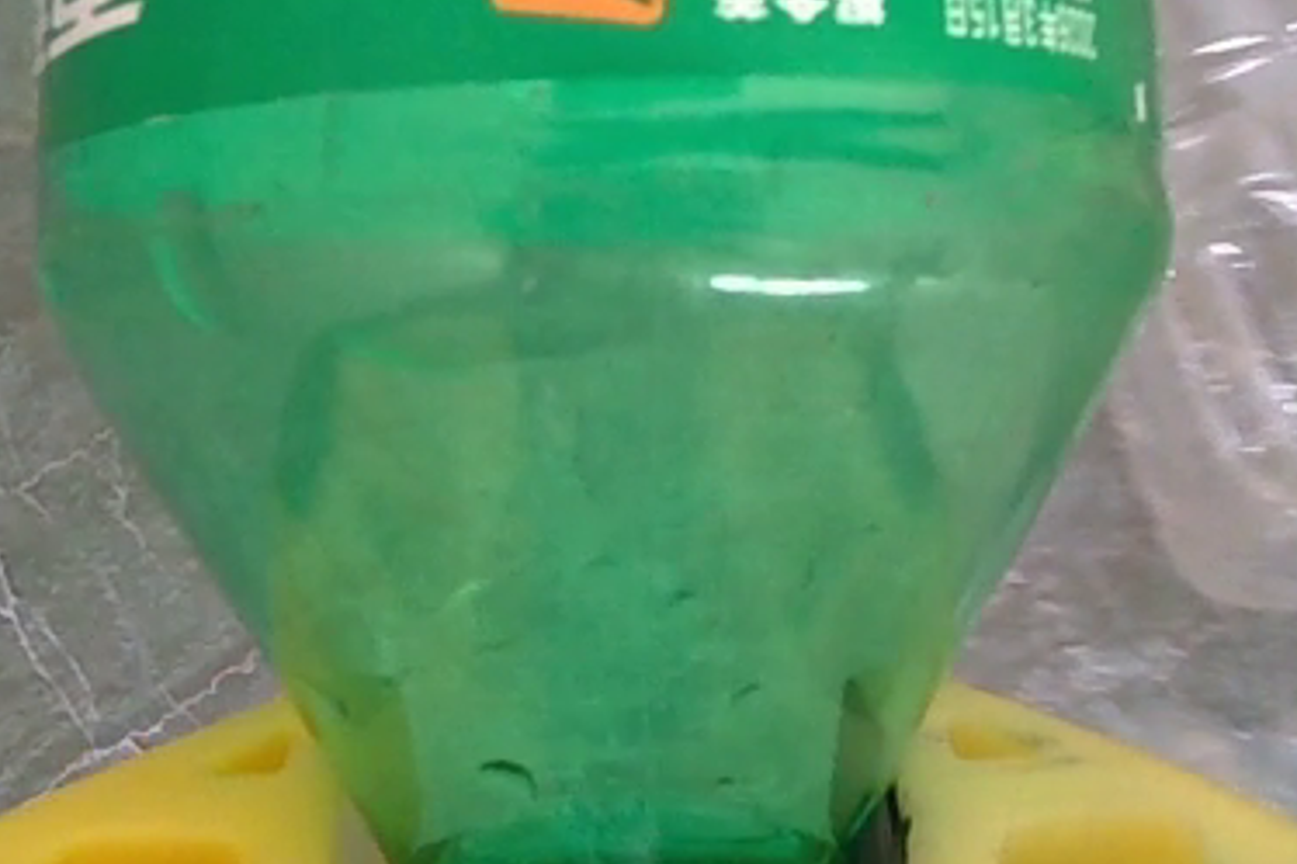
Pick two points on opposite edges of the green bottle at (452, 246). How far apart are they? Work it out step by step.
Physical size ≈ 5.3 cm
Edges: (43, 246), (1163, 246)
Apparent size = 1163 - 43 = 1120 px
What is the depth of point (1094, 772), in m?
0.075
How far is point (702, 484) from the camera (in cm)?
5.6
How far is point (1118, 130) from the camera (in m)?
0.063
